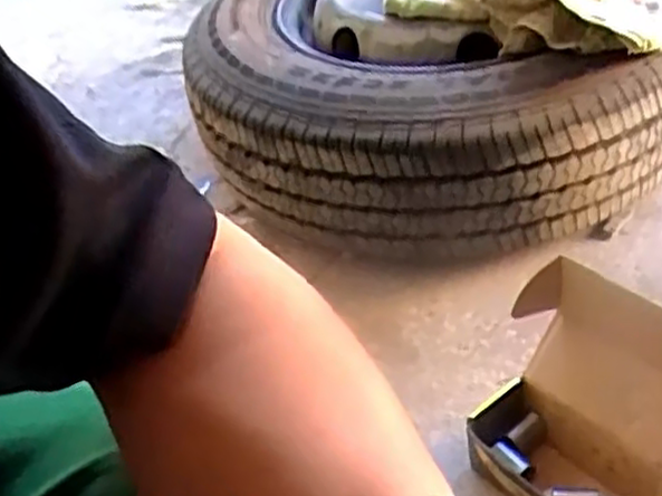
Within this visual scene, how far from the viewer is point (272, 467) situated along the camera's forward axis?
241mm

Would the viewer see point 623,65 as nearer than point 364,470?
No

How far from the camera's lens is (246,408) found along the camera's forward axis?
253mm

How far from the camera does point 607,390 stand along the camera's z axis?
608 millimetres

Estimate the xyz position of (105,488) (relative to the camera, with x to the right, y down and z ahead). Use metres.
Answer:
(-0.088, 0.096, 0.331)

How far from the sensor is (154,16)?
140.9 centimetres

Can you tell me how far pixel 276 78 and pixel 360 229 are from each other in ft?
0.626

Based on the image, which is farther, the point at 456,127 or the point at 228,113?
the point at 228,113

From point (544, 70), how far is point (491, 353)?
29.3 centimetres

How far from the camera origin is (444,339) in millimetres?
807

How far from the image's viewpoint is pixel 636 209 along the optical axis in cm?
87.3

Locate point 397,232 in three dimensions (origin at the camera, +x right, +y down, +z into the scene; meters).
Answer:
(0.070, -0.015, 0.829)

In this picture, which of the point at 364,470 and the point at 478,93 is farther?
the point at 478,93

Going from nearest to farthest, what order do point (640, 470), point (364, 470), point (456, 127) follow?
point (364, 470) → point (640, 470) → point (456, 127)

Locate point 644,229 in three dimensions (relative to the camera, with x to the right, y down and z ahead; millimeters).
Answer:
(354, -23, 873)

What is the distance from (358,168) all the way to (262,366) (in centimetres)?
58.2

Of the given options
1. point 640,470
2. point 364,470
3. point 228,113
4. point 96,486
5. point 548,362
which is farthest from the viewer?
point 228,113

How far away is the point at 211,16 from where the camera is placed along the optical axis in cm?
100.0

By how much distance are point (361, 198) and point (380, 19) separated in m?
0.214

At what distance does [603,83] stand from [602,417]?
35.4cm

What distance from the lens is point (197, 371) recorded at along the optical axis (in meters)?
0.261

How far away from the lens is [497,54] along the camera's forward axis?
86.5 cm

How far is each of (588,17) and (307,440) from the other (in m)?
0.705
